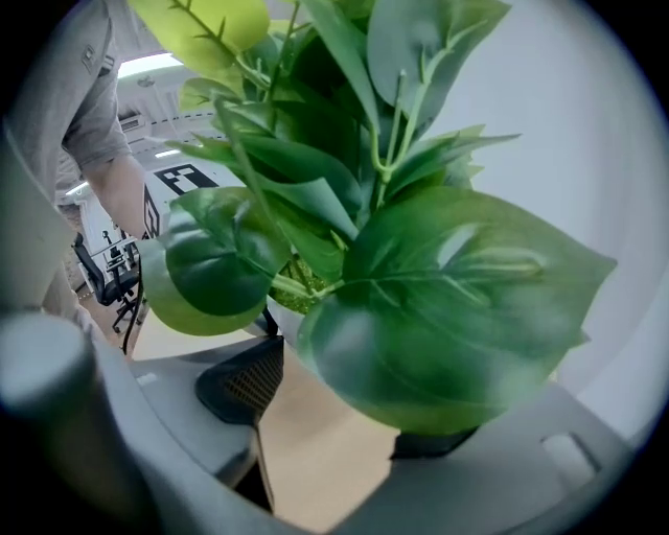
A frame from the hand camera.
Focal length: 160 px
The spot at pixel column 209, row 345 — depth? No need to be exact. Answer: The distance between the lens and the spot at pixel column 209, row 345 is 8 inches.
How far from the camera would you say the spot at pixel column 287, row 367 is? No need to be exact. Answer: From the lens, the spot at pixel column 287, row 367 is about 8 inches away.
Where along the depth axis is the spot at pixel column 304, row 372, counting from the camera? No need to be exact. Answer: Along the camera's viewing axis, the spot at pixel column 304, row 372 is 7 inches out.
